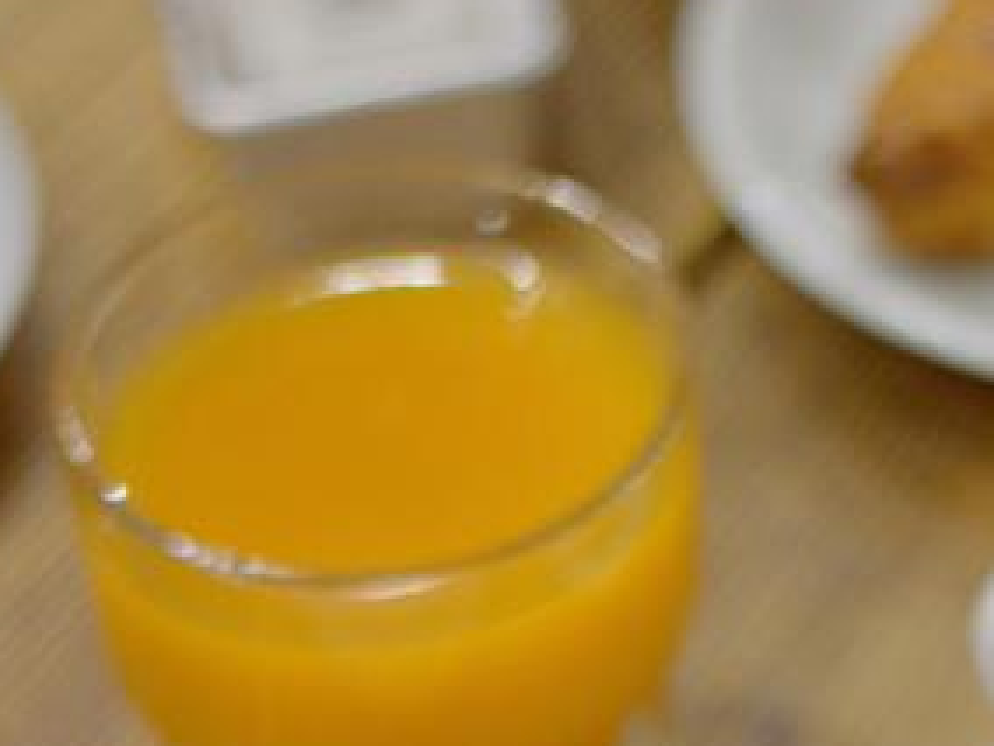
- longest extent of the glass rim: 8 cm
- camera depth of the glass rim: 60 cm
